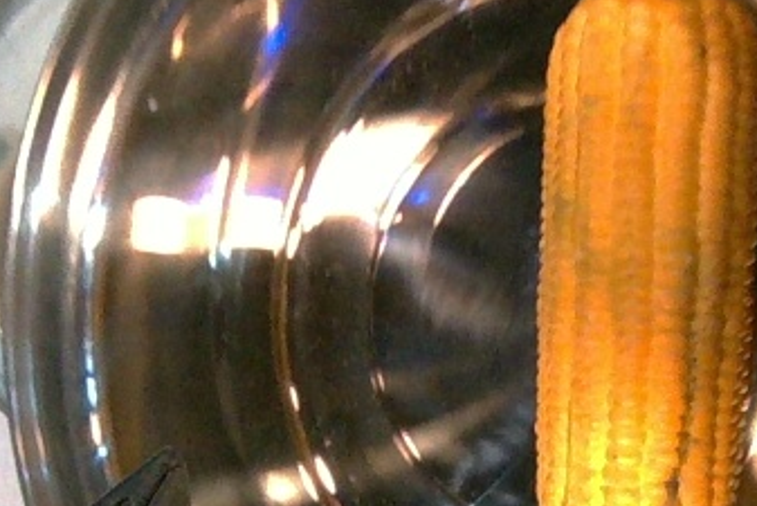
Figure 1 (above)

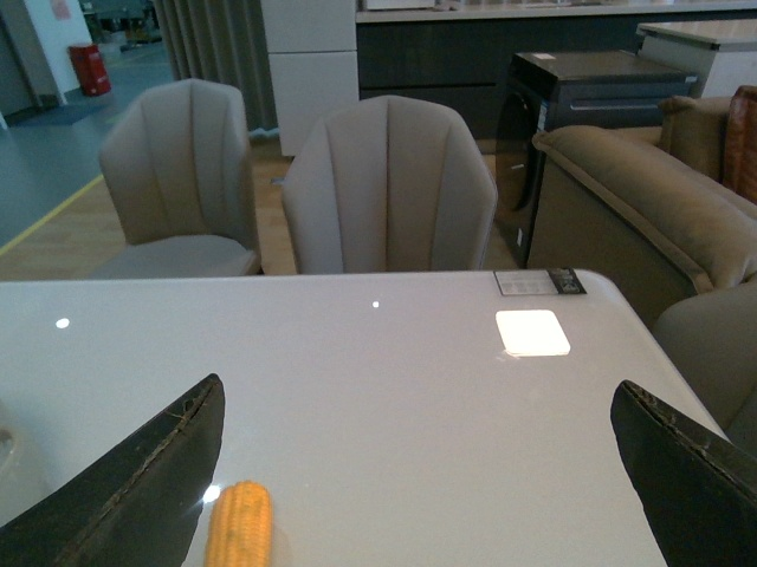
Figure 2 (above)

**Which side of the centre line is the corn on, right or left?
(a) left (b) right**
(a) left

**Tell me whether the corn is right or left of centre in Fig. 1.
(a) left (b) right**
(b) right

